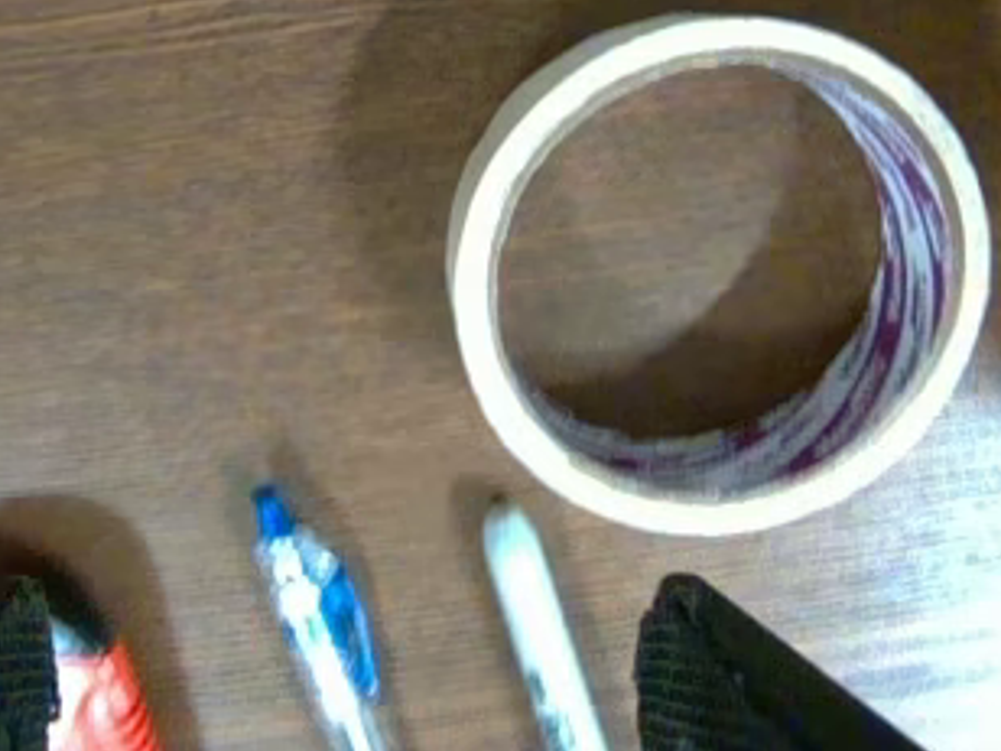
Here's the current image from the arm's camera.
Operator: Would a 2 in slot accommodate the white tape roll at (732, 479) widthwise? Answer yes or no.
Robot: no
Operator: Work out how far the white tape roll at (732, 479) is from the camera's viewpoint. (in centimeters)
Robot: 19.4 cm
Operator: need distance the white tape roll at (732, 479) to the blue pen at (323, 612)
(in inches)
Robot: 3.3 in
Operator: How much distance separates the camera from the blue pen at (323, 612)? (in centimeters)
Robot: 21.5 cm
